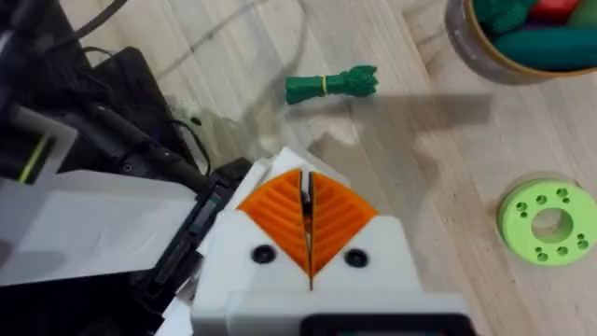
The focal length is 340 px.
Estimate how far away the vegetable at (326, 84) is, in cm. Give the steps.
Real size: about 9.7 cm
Endpoints: (284, 89), (377, 79)
Size in pixels = sqrt((377 - 284)^2 + (89 - 79)^2) = 94 px
Depth = focal length * real size / size in pixels = 340 * 9.7 / 94 = 35.1 cm
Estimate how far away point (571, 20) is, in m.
0.275
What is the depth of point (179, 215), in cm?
20.8
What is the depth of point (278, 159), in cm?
20.7
